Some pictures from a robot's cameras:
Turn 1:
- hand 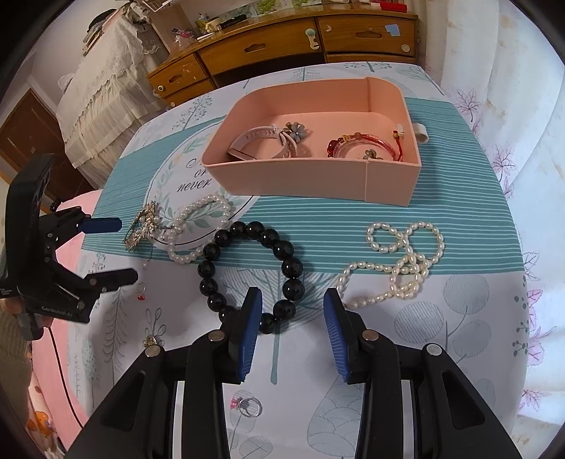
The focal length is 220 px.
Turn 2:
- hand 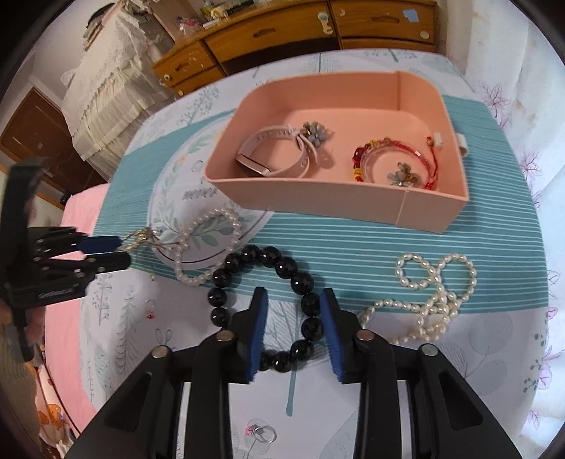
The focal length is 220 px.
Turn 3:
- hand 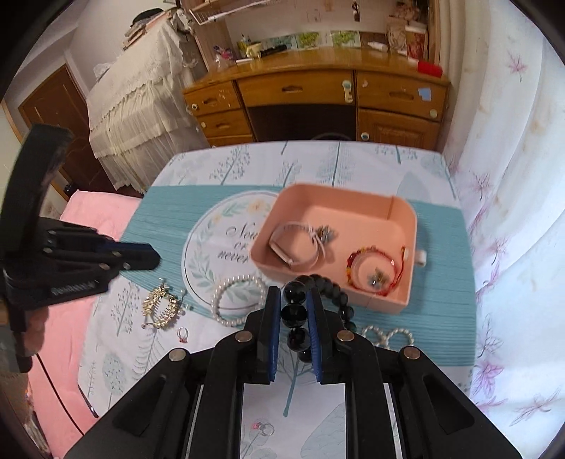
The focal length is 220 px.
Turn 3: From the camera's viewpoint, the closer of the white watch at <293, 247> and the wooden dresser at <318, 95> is the white watch.
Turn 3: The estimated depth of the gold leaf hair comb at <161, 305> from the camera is 0.28 metres.
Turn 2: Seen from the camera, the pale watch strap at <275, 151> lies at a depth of 0.19 metres.
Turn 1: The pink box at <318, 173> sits 0.15 metres from the camera.
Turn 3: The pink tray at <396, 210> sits 0.26 metres from the camera.
